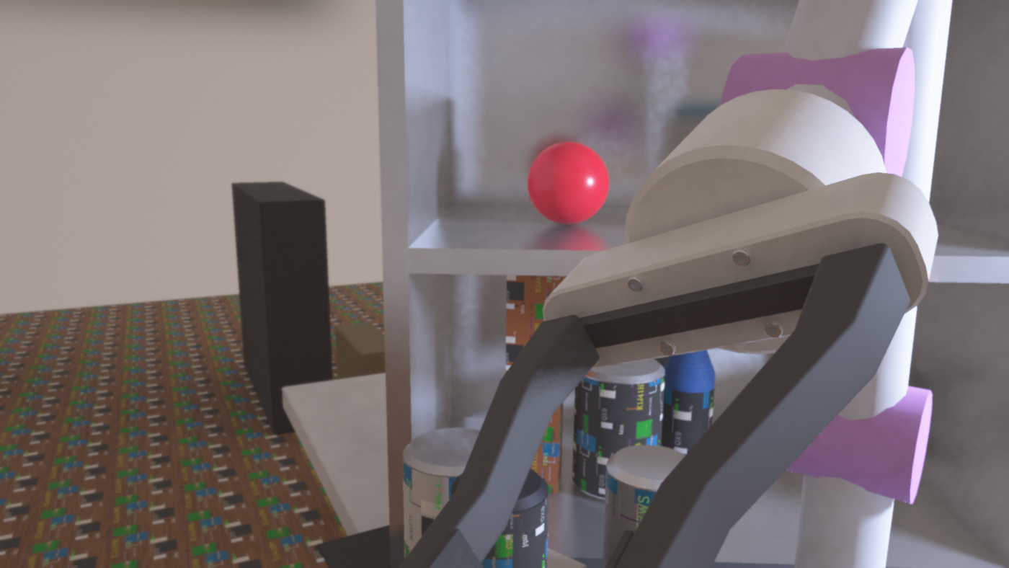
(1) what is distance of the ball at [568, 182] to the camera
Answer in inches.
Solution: 22.6 inches.
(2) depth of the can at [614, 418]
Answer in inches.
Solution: 23.4 inches.
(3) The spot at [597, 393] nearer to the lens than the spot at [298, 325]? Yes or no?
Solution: Yes.
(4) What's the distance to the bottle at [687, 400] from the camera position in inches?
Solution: 26.0 inches.
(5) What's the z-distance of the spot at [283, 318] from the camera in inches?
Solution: 100.8 inches.
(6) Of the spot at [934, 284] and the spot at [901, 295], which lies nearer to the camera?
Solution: The spot at [901, 295].
